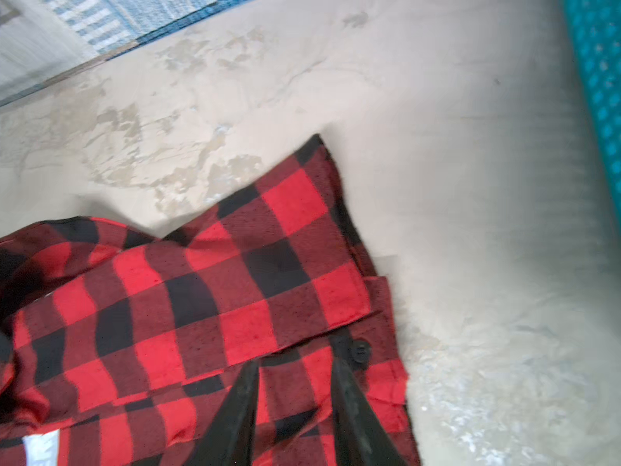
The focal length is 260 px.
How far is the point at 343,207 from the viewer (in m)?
0.215

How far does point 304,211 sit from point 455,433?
0.169m

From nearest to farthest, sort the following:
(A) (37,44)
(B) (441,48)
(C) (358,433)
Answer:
(C) (358,433) → (B) (441,48) → (A) (37,44)

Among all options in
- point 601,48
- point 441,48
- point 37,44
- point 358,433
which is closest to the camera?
point 358,433

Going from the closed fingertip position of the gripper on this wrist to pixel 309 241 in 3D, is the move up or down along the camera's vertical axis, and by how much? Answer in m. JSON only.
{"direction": "up", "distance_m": 0.043}

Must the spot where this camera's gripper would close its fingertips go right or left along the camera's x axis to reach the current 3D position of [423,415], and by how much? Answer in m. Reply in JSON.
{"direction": "right", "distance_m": 0.081}

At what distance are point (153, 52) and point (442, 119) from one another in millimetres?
343

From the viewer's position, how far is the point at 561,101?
0.626 ft

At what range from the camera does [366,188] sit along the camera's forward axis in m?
0.216

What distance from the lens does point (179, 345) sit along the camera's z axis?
0.674 ft

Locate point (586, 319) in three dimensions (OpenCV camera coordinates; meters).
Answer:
(0.164, 0.048, 0.167)

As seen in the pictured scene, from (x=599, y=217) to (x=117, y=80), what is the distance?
0.491m

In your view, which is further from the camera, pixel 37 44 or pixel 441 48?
pixel 37 44

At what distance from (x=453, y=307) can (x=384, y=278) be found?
51 mm

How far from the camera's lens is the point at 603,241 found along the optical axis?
0.564 feet

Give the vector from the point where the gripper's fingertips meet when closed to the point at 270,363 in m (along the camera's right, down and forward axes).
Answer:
(-0.022, 0.039, 0.094)

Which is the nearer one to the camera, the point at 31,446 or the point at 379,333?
the point at 379,333

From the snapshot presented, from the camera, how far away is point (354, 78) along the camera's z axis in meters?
0.235

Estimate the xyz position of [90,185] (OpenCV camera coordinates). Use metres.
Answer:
(-0.269, -0.054, 0.302)

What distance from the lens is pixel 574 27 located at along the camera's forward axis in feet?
0.603

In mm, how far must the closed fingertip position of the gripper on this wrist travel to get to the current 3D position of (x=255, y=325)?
110

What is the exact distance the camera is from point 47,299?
0.768 feet

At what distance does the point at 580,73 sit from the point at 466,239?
125 millimetres

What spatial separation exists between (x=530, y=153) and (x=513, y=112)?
0.102 feet

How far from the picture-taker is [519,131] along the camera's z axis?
7.65 inches

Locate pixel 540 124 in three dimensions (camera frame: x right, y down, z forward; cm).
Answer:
(15.9, -7.1, 19.2)

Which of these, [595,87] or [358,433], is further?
[595,87]
